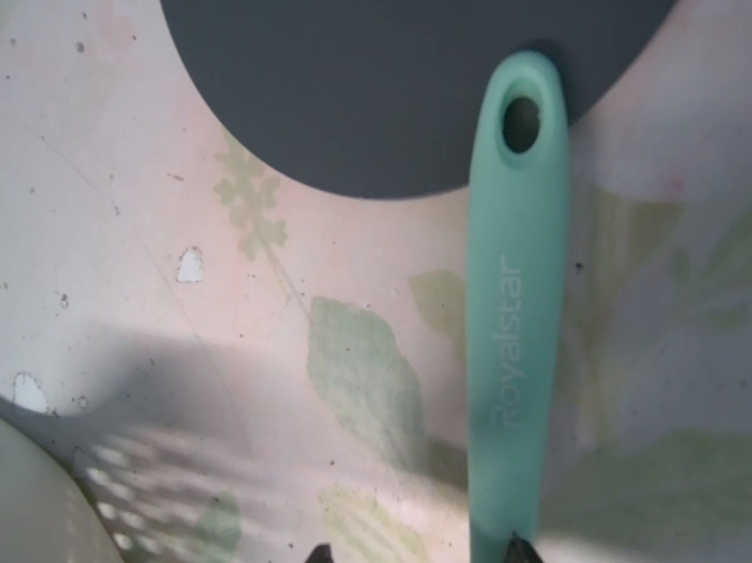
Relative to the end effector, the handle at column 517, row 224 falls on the right.
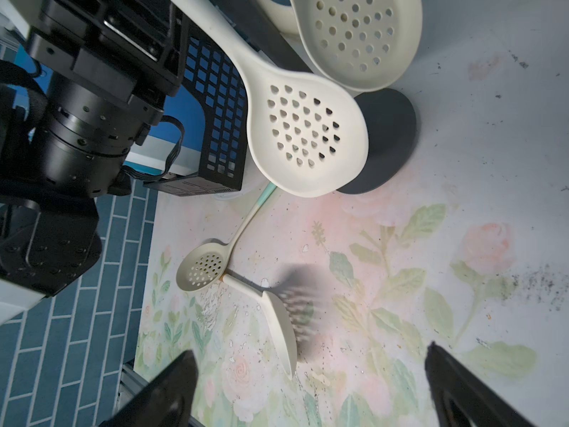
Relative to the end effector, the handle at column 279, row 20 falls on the left.
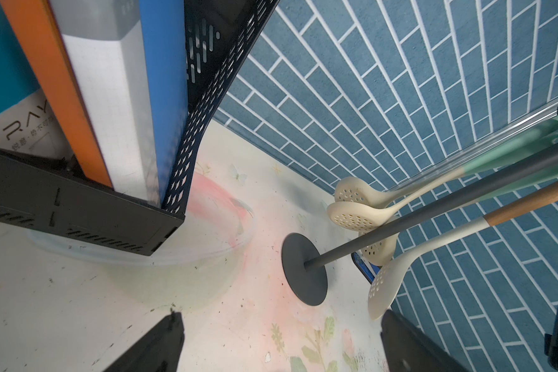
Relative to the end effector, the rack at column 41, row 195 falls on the left.
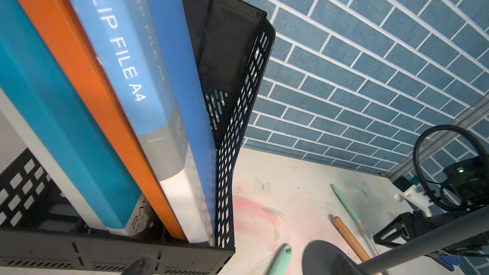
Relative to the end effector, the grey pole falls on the right.
